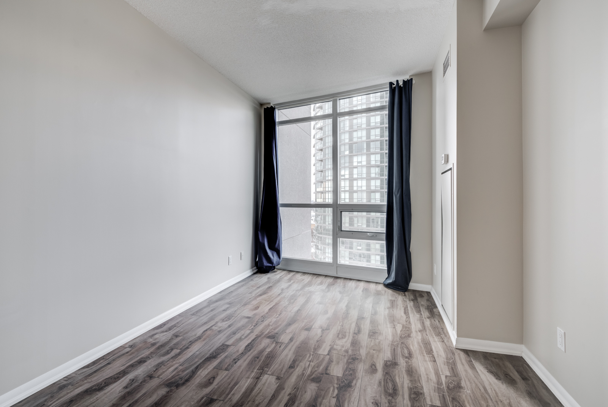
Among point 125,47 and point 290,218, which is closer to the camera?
point 125,47

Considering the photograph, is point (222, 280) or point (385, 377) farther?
point (222, 280)

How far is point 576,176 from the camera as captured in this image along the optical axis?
53.4 inches

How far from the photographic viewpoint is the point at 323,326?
2348mm

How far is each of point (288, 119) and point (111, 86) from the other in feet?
8.38

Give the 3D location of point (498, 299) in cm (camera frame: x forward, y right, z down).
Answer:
(191, 147, 73)

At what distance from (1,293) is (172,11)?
92.7 inches

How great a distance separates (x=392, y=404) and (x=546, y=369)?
105cm

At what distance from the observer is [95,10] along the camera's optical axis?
1.87m

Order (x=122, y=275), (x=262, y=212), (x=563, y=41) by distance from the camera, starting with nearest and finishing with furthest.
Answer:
(x=563, y=41) < (x=122, y=275) < (x=262, y=212)

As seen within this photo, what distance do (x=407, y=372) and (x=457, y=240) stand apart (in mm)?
1034

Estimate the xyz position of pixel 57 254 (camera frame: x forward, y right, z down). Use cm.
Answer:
(165, -161, 33)

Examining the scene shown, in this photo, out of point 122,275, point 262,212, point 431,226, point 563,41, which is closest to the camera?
point 563,41

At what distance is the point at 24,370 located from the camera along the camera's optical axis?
1.50 m

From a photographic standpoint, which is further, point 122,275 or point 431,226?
point 431,226

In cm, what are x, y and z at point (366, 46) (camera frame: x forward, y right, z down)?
(265, 66, -164)

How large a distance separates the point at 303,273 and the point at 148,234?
2.36 meters

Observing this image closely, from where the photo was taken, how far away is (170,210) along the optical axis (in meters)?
2.51

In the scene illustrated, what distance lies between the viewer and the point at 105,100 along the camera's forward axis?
6.36ft

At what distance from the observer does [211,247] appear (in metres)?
3.08

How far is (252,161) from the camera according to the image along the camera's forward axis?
3979 millimetres

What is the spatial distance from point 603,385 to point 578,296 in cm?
39

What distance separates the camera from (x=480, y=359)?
5.99ft
